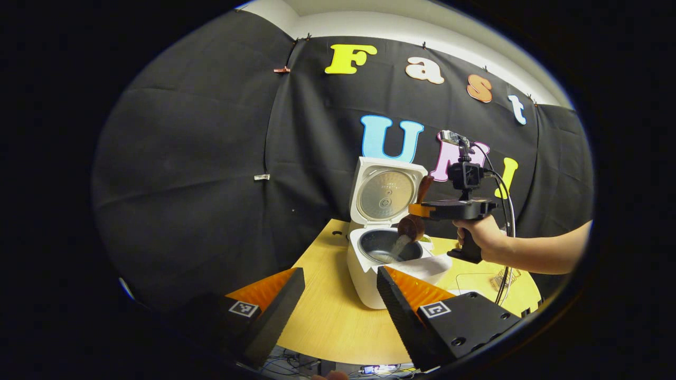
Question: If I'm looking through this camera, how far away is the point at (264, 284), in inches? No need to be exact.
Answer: 4 in.

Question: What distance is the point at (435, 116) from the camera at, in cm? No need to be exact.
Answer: 71 cm.

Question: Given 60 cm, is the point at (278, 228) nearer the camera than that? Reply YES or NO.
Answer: NO.

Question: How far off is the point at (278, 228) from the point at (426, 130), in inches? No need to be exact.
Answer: 42 in.

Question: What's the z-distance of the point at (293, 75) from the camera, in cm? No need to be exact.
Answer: 73 cm.

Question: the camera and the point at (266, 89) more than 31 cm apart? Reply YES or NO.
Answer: YES.

